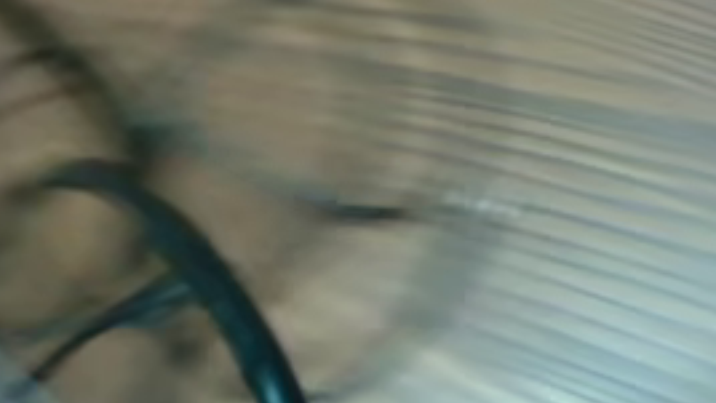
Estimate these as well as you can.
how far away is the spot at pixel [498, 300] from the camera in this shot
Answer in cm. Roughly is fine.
Roughly 31 cm.
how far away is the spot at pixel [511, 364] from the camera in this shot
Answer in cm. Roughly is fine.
Roughly 31 cm.
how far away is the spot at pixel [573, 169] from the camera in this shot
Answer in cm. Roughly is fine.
Roughly 32 cm.
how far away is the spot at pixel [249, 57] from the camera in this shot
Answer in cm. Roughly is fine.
Roughly 37 cm.
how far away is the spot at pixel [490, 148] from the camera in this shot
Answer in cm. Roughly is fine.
Roughly 33 cm.
